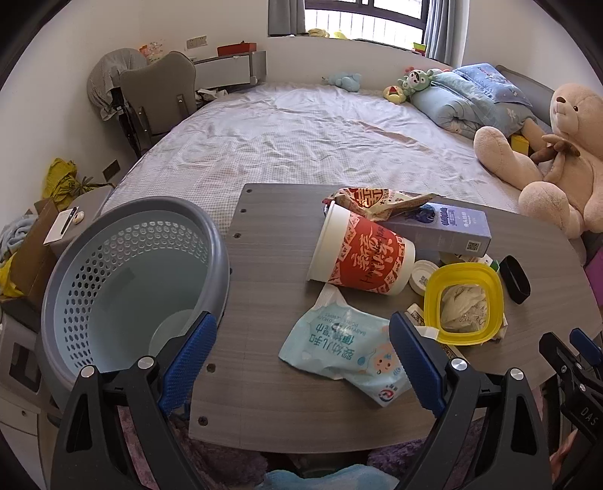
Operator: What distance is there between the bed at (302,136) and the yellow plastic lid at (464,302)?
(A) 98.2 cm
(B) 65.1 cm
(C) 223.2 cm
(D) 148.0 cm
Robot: B
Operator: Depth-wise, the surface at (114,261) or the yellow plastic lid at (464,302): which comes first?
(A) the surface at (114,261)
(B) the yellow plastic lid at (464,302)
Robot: B
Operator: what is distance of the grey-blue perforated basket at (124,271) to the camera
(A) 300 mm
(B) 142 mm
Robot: A
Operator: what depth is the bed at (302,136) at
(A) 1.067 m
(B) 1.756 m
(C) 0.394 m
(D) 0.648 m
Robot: D
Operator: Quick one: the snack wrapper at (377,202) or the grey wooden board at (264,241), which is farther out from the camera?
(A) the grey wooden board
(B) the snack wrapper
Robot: A
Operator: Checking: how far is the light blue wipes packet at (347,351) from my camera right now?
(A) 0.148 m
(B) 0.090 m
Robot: A
